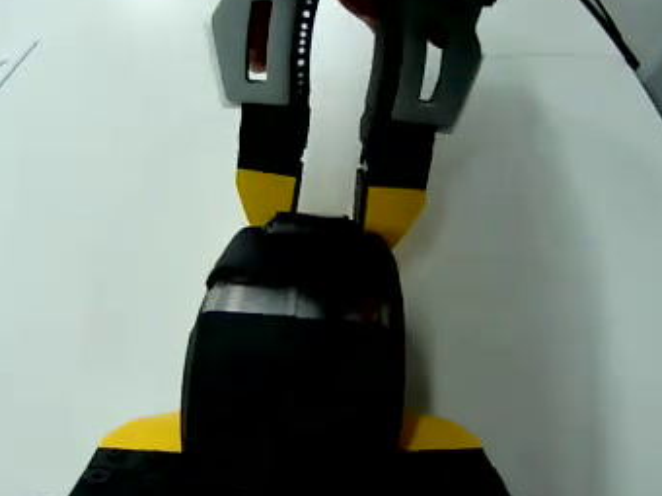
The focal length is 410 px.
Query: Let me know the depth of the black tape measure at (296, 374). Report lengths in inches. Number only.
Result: 3.1
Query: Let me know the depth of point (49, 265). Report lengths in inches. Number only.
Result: 6.8
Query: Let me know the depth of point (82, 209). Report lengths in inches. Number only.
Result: 7.5
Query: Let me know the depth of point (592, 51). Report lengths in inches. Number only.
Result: 10.3
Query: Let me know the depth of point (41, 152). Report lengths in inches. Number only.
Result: 8.5
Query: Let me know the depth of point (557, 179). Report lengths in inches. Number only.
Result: 7.6
